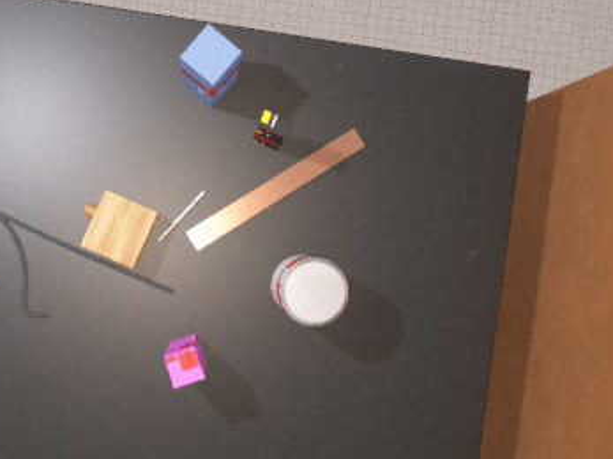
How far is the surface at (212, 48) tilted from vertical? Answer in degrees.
90
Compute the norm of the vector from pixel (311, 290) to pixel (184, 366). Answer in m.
0.142
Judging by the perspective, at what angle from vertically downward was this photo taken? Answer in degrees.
7
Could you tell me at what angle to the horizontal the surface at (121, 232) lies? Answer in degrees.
0
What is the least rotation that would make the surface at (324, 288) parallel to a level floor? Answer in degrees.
0
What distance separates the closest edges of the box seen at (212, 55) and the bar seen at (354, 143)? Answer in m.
0.102
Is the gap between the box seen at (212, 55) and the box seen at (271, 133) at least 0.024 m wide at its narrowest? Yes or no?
Yes.
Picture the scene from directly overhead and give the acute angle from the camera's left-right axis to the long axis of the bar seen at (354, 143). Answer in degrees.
32
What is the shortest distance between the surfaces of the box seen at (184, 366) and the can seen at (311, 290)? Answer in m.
0.095
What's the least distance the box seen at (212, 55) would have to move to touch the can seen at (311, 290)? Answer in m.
0.186
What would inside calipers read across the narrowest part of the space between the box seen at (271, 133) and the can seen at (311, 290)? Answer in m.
0.118
